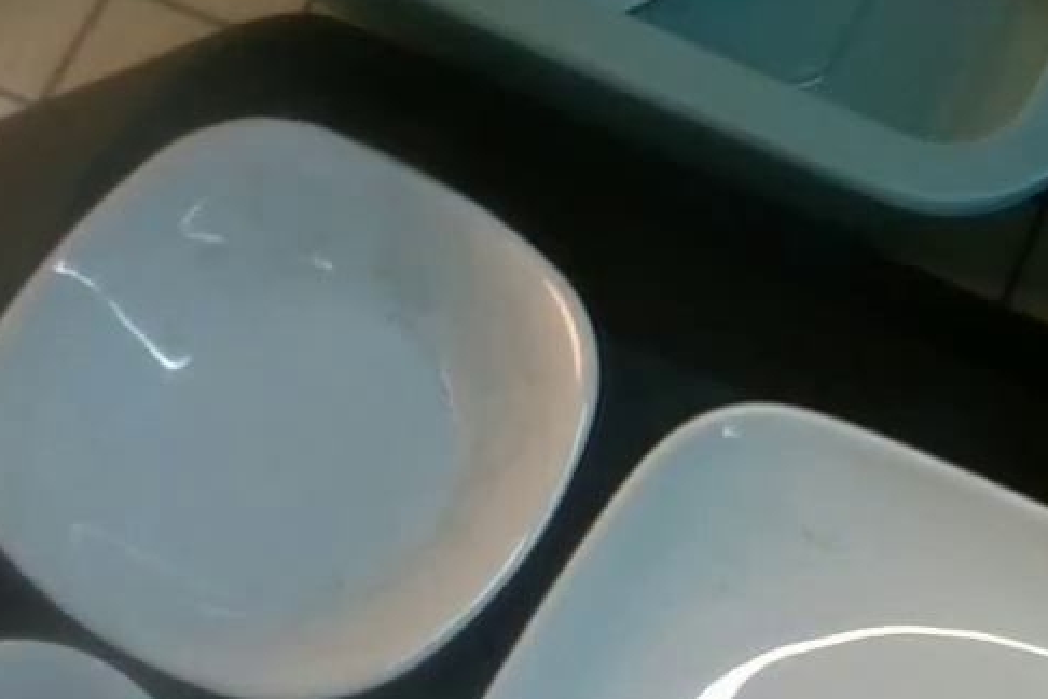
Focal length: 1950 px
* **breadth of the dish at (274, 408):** 12 cm
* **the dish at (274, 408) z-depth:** 45 cm
